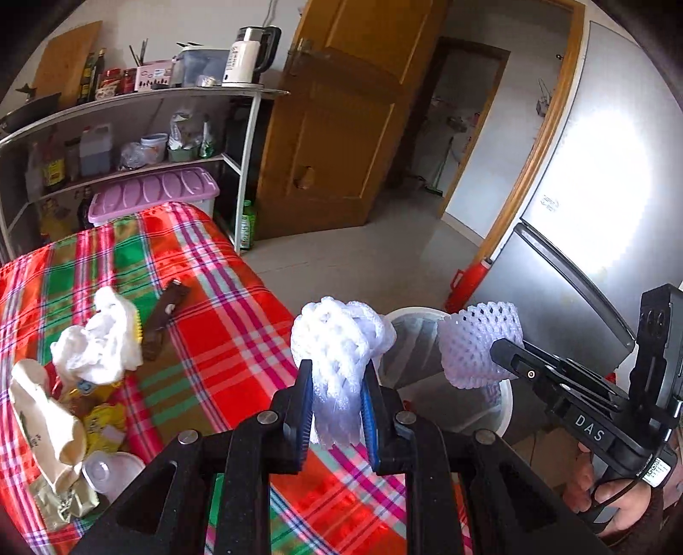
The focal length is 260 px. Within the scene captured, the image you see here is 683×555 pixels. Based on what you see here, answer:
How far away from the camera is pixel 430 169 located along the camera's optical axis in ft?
10.315

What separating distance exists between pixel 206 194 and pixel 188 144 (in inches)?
11.58

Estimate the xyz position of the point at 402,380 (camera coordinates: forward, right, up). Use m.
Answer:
(0.494, 0.128, -0.162)

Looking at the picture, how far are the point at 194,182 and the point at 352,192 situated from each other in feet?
2.834

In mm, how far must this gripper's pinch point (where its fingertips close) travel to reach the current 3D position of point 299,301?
915

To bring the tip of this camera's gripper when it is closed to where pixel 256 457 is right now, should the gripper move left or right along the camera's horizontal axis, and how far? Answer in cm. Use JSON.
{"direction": "left", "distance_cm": 2.1}

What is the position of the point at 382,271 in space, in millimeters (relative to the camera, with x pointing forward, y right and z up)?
(1358, 229, 144)

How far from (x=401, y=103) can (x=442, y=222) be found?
4.709ft

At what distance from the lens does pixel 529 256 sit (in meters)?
0.529

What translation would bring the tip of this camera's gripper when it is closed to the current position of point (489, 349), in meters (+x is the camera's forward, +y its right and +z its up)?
(0.034, 0.110, -0.002)

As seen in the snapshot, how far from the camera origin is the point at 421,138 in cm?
264.4

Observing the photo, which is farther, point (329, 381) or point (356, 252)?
point (356, 252)

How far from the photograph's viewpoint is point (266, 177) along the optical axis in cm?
103.5

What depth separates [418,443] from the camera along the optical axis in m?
0.063

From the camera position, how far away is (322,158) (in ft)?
3.701

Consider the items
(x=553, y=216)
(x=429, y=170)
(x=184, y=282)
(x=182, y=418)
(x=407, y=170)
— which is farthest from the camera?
(x=429, y=170)

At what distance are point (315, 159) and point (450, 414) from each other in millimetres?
1155

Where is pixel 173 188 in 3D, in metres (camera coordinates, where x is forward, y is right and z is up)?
(0.803, -0.638, 0.429)

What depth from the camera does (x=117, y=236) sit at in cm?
26.3

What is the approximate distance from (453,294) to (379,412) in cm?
125.5

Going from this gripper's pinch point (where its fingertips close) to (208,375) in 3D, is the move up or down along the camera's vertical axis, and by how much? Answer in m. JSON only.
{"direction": "down", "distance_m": 0.026}

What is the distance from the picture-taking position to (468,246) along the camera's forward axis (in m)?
2.080

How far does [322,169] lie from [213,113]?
62.1 centimetres

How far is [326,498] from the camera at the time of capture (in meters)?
0.144

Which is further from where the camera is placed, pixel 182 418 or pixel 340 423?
pixel 182 418

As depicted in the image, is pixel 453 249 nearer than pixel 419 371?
No

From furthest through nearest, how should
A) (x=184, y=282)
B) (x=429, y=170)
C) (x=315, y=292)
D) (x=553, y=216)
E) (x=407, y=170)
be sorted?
(x=429, y=170) → (x=407, y=170) → (x=315, y=292) → (x=553, y=216) → (x=184, y=282)
